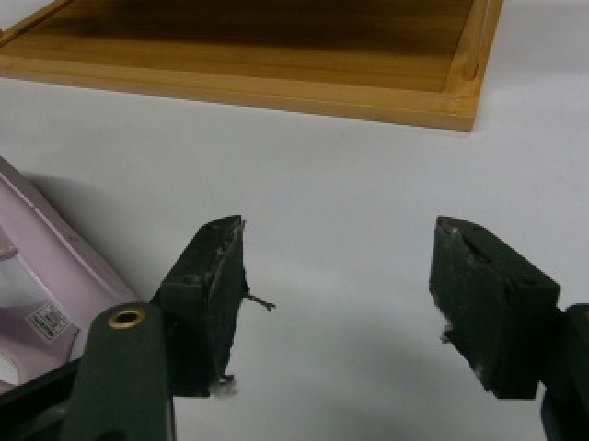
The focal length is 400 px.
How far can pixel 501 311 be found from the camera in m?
0.07

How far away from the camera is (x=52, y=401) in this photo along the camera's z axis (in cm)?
6.4

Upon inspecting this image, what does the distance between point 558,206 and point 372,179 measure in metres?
0.08

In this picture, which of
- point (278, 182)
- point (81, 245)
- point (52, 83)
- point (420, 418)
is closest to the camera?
point (420, 418)

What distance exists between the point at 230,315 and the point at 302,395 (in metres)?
0.07

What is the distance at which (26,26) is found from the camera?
411mm

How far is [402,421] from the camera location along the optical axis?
131 mm

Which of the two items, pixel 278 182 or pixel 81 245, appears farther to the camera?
pixel 278 182

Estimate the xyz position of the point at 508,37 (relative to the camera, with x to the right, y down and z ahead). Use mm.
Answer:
(143, -122, 261)

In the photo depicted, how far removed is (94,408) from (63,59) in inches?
15.14

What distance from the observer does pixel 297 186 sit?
8.23 inches

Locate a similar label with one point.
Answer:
[52, 318]

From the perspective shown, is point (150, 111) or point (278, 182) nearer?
point (278, 182)

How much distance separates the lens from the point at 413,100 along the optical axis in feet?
0.73

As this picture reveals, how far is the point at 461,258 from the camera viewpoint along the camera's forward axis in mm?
84

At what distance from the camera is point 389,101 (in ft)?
0.74

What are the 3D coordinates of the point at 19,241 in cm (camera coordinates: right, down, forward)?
(-9.5, 0.7, 13.8)

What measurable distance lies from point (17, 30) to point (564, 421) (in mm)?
522
